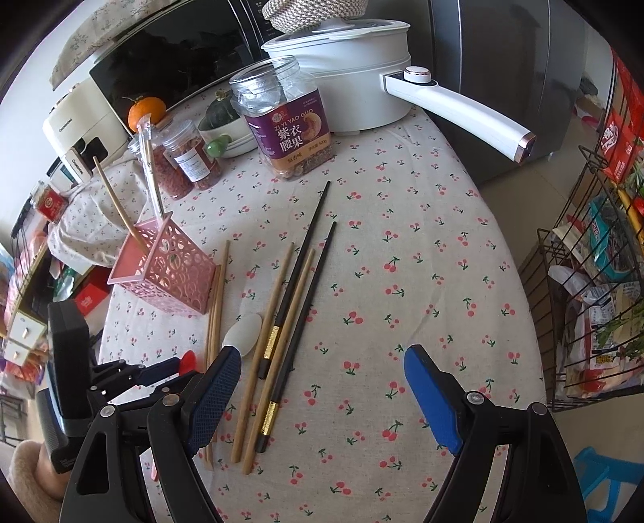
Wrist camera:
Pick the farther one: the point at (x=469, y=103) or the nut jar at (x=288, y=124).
the nut jar at (x=288, y=124)
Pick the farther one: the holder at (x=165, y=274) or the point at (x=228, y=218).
the point at (x=228, y=218)
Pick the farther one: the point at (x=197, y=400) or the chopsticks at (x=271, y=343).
the chopsticks at (x=271, y=343)
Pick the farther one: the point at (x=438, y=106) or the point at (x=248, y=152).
the point at (x=248, y=152)
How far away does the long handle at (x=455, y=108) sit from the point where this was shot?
19.1cm
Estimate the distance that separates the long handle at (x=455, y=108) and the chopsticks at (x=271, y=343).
31.1cm
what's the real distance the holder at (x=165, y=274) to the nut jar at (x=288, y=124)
21.5cm
